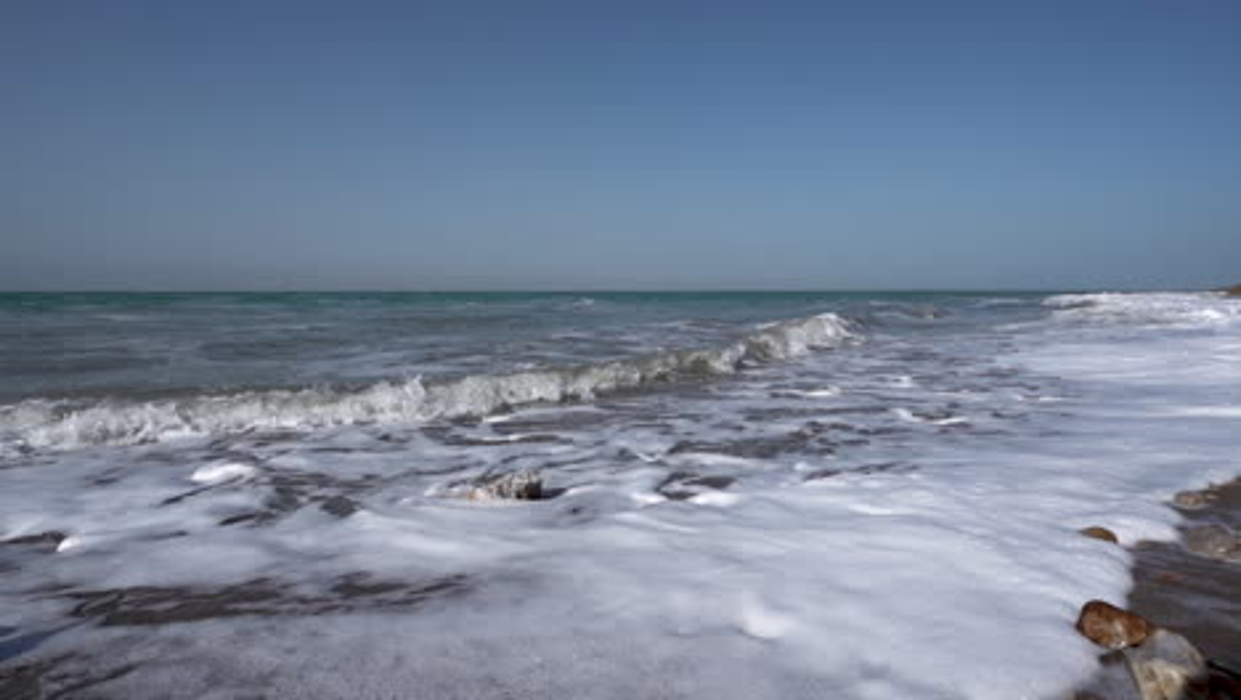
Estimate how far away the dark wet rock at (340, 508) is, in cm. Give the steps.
Opposite edges: (322, 500), (356, 512)
Real size ≈ 17.7 cm
Apparent size = √((356 - 322)² + (512 - 500)²) = 36 px
Focal length ≈ 720 px
Depth = focal length · real size / apparent size = 720 · 17.7 / 36 = 354.0 cm
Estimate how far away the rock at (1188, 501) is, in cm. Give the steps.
Opposite edges: (1172, 500), (1209, 500)
Real size ≈ 17.7 cm
Apparent size = 1209 - 1172 = 37 px
Depth = focal length · real size / apparent size = 720 · 17.7 / 37 = 344.4 cm
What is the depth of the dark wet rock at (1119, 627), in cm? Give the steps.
Opposite edges: (1078, 612), (1147, 638)
Real size ≈ 19.9 cm
Apparent size = √((1147 - 1078)² + (638 - 612)²) = 74 px
Depth = focal length · real size / apparent size = 720 · 19.9 / 74 = 193.6 cm
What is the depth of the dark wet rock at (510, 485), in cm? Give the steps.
Opposite edges: (468, 490), (545, 490)
Real size ≈ 38.5 cm
Apparent size = 545 - 468 = 77 px
Depth = focal length · real size / apparent size = 720 · 38.5 / 77 = 360.0 cm
